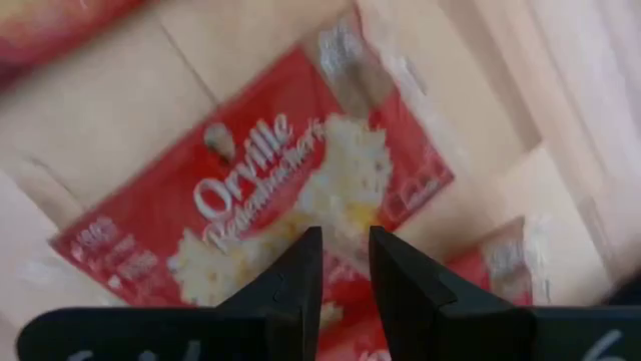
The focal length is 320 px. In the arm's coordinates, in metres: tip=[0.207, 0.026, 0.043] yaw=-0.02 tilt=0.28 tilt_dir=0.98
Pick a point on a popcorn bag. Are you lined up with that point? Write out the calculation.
Popcorn bag: pixel (45, 25)
Spot straight below the gripper: (321, 204)
Error right in the picture ~ -0.112 m
Error up in the picture ~ 0.076 m
Picture right, in the arm's axes = (cos(yaw), sin(yaw)) = (cos(-0.02), sin(-0.02)) = (1.000, -0.020)
Picture up, in the arm's axes = (-sin(yaw), cos(yaw)) = (0.020, 1.000)
Move = error right * picture right + error up * picture up = -0.112 * (1.000, -0.020) + 0.076 * (0.020, 1.000) = (-0.110, 0.078) m
New position = tip + move = (0.207, 0.026) + (-0.110, 0.078) = (0.097, 0.104) m
Length of the move = sqrt((-0.110)**2 + 0.078**2) = 0.135 m
Lined up (within 0.02 m)? 0.135 >= 0.02, so no
